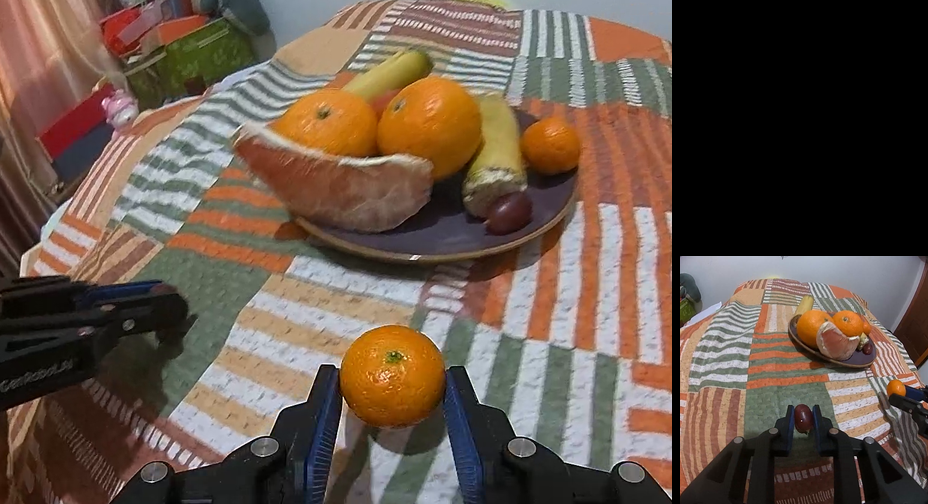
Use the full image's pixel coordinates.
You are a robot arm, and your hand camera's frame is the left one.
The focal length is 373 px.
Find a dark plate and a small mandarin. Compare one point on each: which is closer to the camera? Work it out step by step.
Dark plate: at (448, 242), depth ≈ 18.5 cm
Small mandarin: at (392, 375), depth ≈ 10.4 cm
Comparison: 10.4 < 18.5
Answer: small mandarin
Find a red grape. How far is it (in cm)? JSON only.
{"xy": [509, 213], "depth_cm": 17.9}
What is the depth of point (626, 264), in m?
0.17
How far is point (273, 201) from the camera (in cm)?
24.1
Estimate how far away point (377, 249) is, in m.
0.17
